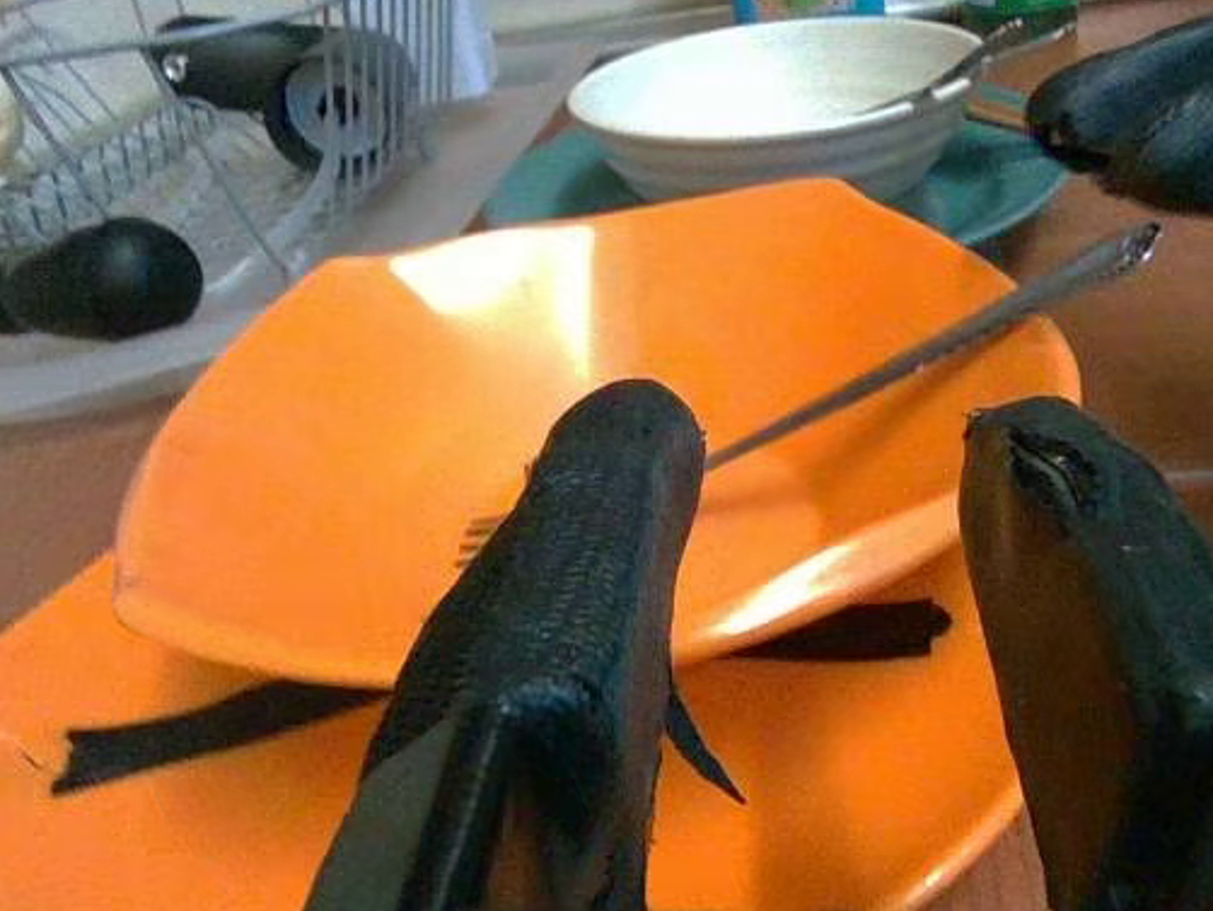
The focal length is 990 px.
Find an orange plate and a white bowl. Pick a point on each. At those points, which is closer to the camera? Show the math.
Orange plate: at (308, 491), depth ≈ 21.5 cm
White bowl: at (764, 100), depth ≈ 44.4 cm
Comparison: 21.5 < 44.4
Answer: orange plate
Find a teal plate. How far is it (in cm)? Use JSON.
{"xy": [989, 182], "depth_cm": 39.0}
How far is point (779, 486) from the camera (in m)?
0.247
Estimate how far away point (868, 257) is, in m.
0.259
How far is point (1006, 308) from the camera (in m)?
0.207
